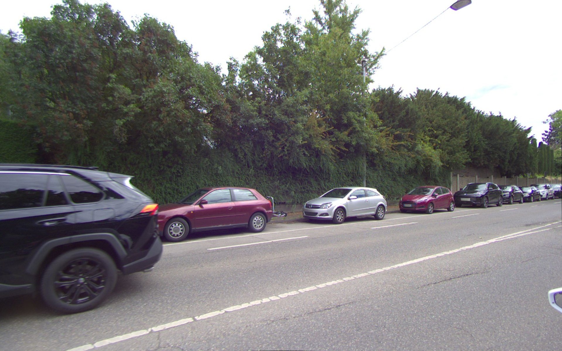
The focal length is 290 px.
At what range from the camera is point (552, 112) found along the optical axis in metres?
28.6

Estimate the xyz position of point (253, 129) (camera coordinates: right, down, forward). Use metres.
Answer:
(-1.49, -2.32, 14.40)

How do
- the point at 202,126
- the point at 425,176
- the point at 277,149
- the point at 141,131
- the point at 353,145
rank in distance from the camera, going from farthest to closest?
the point at 425,176
the point at 353,145
the point at 277,149
the point at 141,131
the point at 202,126

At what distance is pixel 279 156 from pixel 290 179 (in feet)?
4.67

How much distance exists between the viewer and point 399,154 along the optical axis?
755 inches

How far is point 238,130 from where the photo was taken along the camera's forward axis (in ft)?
39.9

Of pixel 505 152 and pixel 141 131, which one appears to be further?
pixel 505 152

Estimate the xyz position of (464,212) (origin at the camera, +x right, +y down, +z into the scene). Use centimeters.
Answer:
(912, 167, 1449)

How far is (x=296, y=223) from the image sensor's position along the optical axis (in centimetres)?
1075

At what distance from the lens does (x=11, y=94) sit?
8984 millimetres

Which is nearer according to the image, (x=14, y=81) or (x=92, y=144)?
(x=14, y=81)

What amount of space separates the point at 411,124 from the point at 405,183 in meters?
3.88

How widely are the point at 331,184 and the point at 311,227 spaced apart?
6.29m

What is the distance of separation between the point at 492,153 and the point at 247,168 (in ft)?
89.5

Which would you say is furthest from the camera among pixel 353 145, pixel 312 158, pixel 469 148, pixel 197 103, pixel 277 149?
pixel 469 148

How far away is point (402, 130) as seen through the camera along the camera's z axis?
1954 centimetres

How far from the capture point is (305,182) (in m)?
14.7

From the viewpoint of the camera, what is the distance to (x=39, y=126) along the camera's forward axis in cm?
808

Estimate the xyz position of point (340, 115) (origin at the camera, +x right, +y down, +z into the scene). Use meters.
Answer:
(3.04, -3.13, 15.23)

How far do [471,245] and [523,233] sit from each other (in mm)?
2821

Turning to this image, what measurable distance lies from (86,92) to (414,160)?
18789 millimetres

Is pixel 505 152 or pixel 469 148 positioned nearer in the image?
pixel 469 148

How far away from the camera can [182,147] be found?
11236mm
